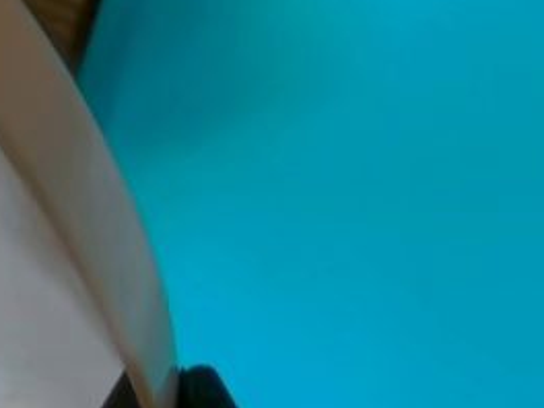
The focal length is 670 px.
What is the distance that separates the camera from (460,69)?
24.9 cm

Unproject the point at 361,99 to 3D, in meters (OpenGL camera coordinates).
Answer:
(0.032, 0.038, -0.250)

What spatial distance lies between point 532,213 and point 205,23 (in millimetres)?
149

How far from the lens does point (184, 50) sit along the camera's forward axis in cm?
23.4

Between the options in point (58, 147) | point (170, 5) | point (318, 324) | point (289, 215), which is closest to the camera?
point (58, 147)

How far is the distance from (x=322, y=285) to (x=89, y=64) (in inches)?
5.15

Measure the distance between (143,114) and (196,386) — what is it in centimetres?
17.3

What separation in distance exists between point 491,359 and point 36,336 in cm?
25.1

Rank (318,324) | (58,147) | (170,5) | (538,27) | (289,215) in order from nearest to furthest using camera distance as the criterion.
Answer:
(58,147)
(170,5)
(538,27)
(289,215)
(318,324)

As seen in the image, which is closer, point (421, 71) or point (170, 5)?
point (170, 5)

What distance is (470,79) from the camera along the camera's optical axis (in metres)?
0.251

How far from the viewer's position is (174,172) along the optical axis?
0.255 meters

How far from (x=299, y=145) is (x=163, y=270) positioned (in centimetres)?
7.6

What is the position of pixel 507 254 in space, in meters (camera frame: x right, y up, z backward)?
(0.093, -0.020, -0.288)

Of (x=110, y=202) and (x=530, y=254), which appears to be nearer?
(x=110, y=202)

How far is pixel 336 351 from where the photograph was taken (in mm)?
302

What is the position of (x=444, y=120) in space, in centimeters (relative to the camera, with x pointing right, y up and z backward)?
(6.2, 3.1, -25.7)

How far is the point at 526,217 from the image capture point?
28.0 centimetres

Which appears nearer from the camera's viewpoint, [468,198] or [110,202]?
[110,202]

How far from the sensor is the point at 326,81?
0.805 ft

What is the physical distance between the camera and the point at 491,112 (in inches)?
10.16

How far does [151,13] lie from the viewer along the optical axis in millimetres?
225

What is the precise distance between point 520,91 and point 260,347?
146 millimetres
